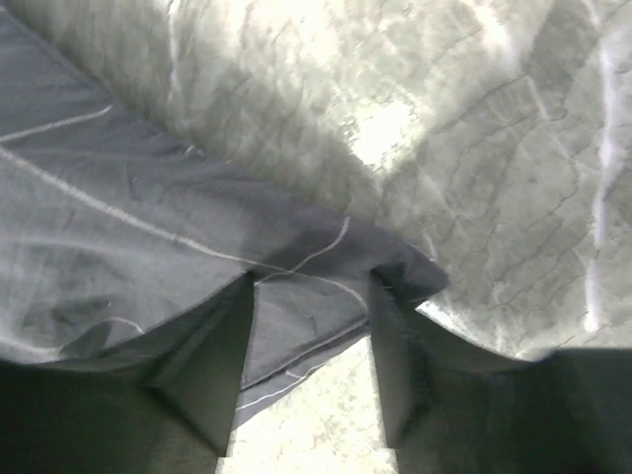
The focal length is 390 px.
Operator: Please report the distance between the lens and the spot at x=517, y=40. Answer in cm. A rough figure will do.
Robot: ~10 centimetres
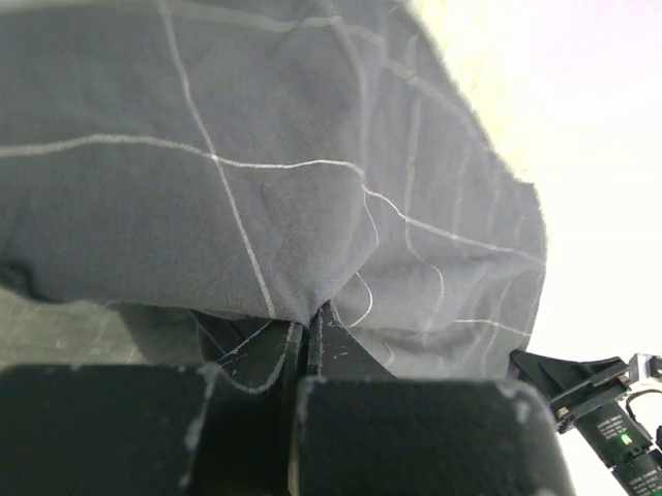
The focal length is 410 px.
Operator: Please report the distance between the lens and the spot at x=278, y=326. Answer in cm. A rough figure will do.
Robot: ~11 centimetres
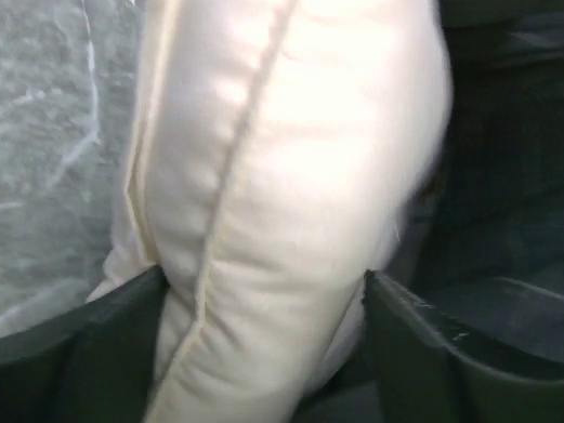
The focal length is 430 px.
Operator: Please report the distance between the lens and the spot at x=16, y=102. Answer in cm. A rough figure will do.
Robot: ~34 centimetres
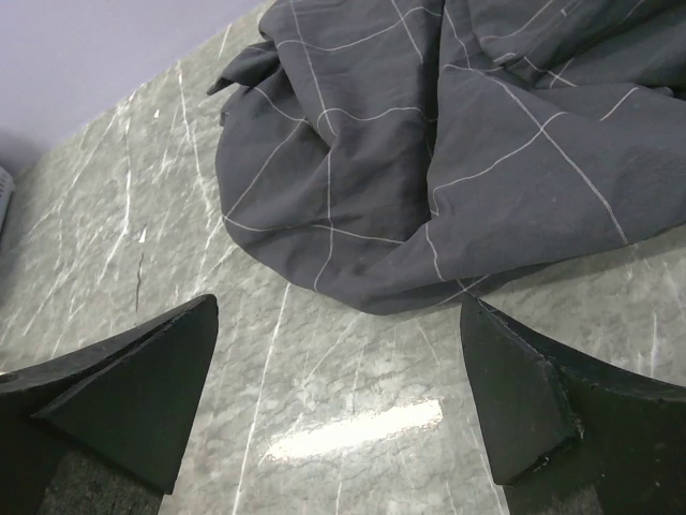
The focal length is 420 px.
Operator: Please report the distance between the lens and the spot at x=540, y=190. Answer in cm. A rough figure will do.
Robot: ~22 centimetres
